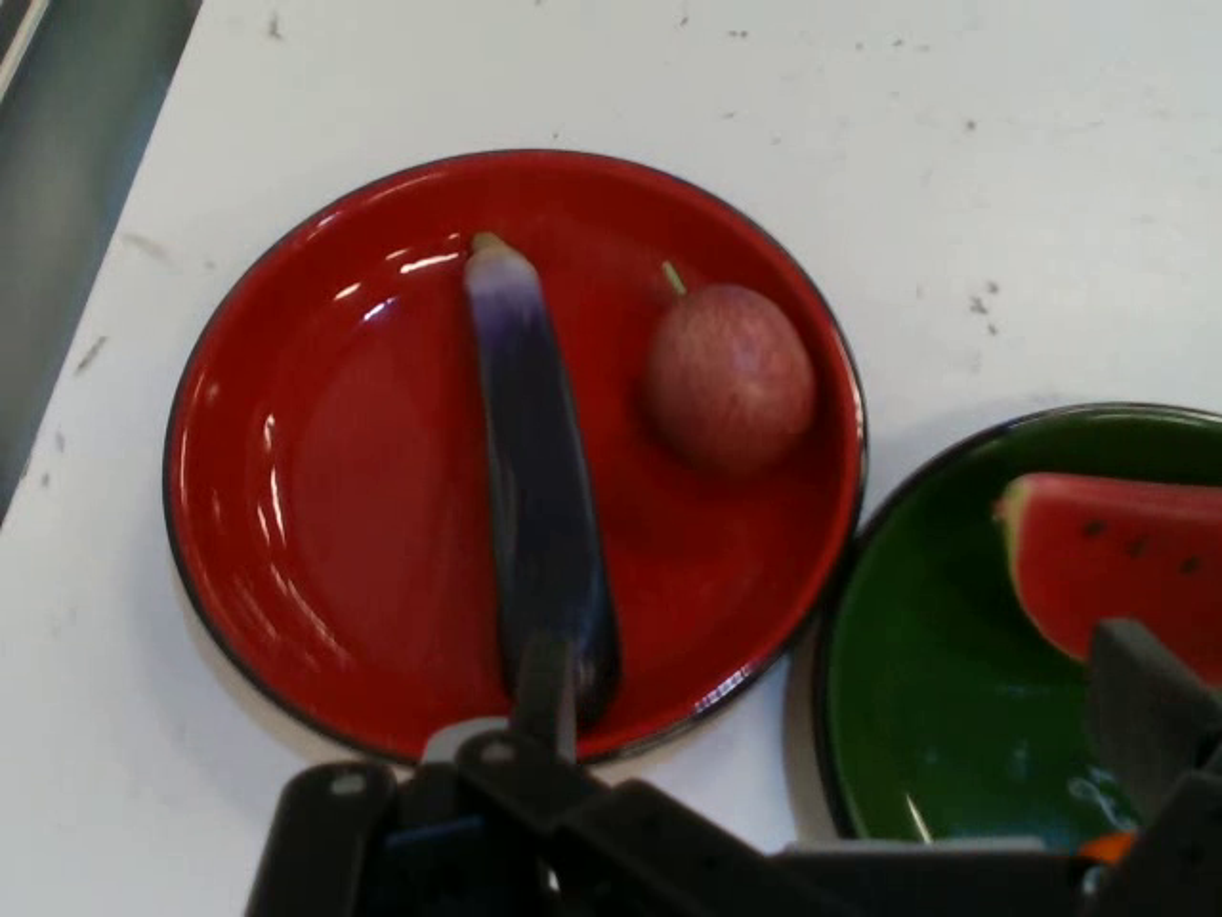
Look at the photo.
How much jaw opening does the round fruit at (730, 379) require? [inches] Roughly 2.3 in.
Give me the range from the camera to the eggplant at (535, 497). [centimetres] Roughly 38.3 cm.
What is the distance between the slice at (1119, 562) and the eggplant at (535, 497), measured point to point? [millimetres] Roughly 179 mm.
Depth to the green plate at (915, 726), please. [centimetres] Roughly 37.6 cm.
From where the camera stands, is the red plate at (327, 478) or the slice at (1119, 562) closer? The slice.
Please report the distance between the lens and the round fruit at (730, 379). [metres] Roughly 0.381 m.
